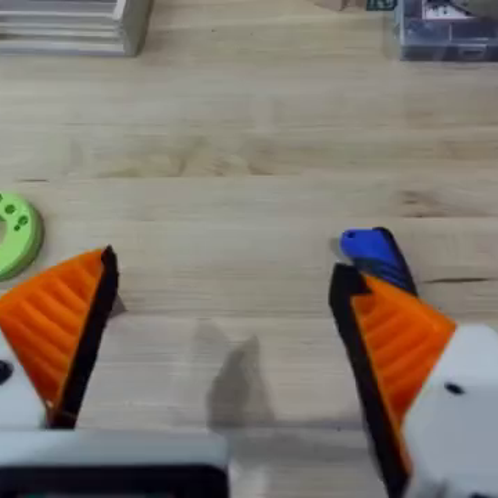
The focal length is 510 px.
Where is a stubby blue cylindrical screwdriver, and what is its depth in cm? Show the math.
Position in the image: (375, 255)
Edges: (340, 235), (407, 264)
Apparent size = √((407 − 340)² + (264 − 235)²) = 73 px
True size ≈ 5.8 cm
Depth = focal length × true size ÷ apparent size = 510 × 5.8 ÷ 73 = 40.5 cm
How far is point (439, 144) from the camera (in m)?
0.473
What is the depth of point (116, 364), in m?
0.433
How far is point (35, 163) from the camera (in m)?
0.514
